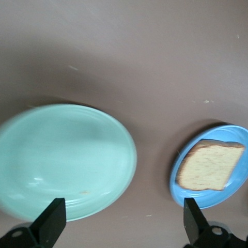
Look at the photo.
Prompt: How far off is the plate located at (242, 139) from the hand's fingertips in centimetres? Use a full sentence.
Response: Measured at the fingertips, my distance to the plate located at (242, 139) is 32.7 cm.

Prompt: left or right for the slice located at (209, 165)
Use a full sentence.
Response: Horizontally, the slice located at (209, 165) is offset from the gripper to the right.

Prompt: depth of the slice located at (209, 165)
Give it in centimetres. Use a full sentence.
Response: In camera coordinates, the slice located at (209, 165) has a depth of 38.0 cm.

